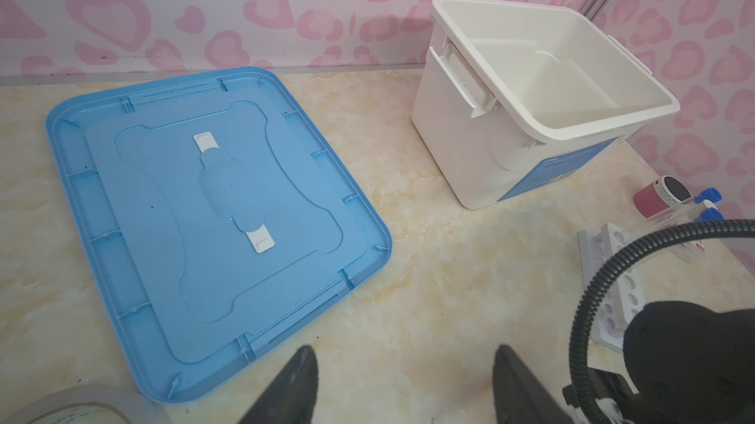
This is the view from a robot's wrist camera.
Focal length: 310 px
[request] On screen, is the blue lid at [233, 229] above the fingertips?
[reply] Yes
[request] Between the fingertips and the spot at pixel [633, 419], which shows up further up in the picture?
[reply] The fingertips
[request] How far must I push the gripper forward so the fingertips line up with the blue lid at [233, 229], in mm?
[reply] 208mm
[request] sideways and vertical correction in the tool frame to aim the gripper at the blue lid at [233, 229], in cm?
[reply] Left 17.3cm; down 9.1cm
